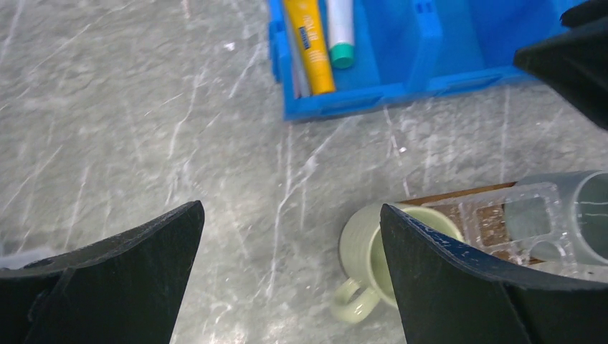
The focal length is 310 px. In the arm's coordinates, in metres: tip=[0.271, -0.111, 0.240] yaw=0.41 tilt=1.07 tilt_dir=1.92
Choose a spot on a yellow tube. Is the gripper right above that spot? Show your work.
Yellow tube: pixel (322, 77)
Spot straight below the gripper: (275, 222)
Gap right in the picture ≈ 0.050 m
Gap up in the picture ≈ 0.172 m
Picture right, in the arm's axes = (cos(yaw), sin(yaw)) = (cos(0.41), sin(0.41)) = (0.917, 0.399)
Picture up, in the arm's axes = (-sin(yaw), cos(yaw)) = (-0.399, 0.917)
Move = gap right × picture right + gap up × picture up = 0.050 × (0.917, 0.399) + 0.172 × (-0.399, 0.917) = (-0.023, 0.178) m
Target = tip + move = (0.271, -0.111) + (-0.023, 0.178) = (0.248, 0.067) m
Length of the move = √((-0.023)² + 0.178²) = 0.179 m
Lined up (within 0.02 m)? 0.179 ≥ 0.02, so no
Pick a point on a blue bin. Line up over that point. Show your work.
Blue bin: pixel (436, 46)
Spot straight below the gripper: (275, 222)
Gap right in the picture ≈ 0.152 m
Gap up in the picture ≈ 0.174 m
Picture right, in the arm's axes = (cos(yaw), sin(yaw)) = (cos(0.41), sin(0.41)) = (0.917, 0.399)
Picture up, in the arm's axes = (-sin(yaw), cos(yaw)) = (-0.399, 0.917)
Move = gap right × picture right + gap up × picture up = 0.152 × (0.917, 0.399) + 0.174 × (-0.399, 0.917) = (0.070, 0.220) m
Target = tip + move = (0.271, -0.111) + (0.070, 0.220) = (0.341, 0.109) m
Length of the move = √(0.070² + 0.220²) = 0.231 m
Lined up to begin with (within 0.02 m)? 0.231 ≥ 0.02, so no
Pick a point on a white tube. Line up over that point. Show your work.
White tube: pixel (340, 19)
Spot straight below the gripper: (275, 222)
Gap right in the picture ≈ 0.073 m
Gap up in the picture ≈ 0.250 m
Picture right, in the arm's axes = (cos(yaw), sin(yaw)) = (cos(0.41), sin(0.41)) = (0.917, 0.399)
Picture up, in the arm's axes = (-sin(yaw), cos(yaw)) = (-0.399, 0.917)
Move = gap right × picture right + gap up × picture up = 0.073 × (0.917, 0.399) + 0.250 × (-0.399, 0.917) = (-0.033, 0.258) m
Target = tip + move = (0.271, -0.111) + (-0.033, 0.258) = (0.238, 0.147) m
Length of the move = √((-0.033)² + 0.258²) = 0.260 m
Lined up to begin with (within 0.02 m)? 0.260 ≥ 0.02, so no
